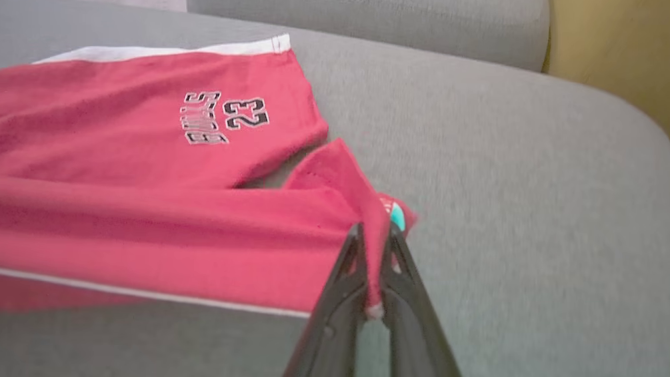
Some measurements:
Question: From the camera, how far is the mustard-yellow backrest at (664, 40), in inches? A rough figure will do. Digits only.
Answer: 14

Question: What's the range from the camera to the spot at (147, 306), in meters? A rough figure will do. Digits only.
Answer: 0.20

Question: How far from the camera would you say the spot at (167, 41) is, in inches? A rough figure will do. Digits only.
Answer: 14

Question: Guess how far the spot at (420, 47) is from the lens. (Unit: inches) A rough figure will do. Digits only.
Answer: 19

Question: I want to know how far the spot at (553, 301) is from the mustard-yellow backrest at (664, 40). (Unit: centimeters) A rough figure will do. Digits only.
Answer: 37

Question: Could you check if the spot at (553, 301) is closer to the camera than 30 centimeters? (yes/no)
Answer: yes

